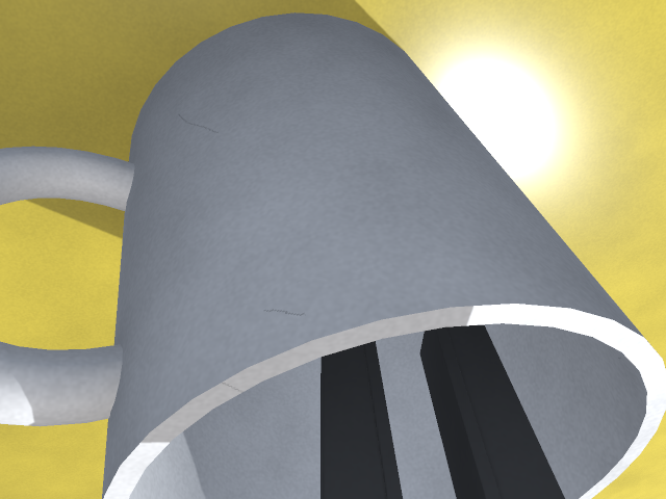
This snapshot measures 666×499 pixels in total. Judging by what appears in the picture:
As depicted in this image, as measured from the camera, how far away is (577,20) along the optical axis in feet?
0.448

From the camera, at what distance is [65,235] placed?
142 mm

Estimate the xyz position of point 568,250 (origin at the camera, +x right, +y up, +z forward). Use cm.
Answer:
(3.2, 0.0, 7.8)

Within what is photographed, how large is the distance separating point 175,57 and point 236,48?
0.018 m

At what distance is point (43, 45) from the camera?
11.1 centimetres

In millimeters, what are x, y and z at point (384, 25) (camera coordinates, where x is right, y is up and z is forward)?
(11, 50, 126)

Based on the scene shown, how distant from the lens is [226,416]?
124mm

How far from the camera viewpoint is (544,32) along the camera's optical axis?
137mm

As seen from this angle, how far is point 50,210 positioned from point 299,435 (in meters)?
0.083

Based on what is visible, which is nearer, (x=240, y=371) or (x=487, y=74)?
(x=240, y=371)

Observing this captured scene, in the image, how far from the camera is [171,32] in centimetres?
11.6

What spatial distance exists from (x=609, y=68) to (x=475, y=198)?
0.324ft

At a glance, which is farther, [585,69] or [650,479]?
[650,479]

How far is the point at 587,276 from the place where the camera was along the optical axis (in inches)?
2.88

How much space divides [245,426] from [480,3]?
109 mm

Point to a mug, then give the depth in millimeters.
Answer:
(273, 270), 63 millimeters

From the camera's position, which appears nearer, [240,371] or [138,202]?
[240,371]

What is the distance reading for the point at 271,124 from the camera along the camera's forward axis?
0.281 feet
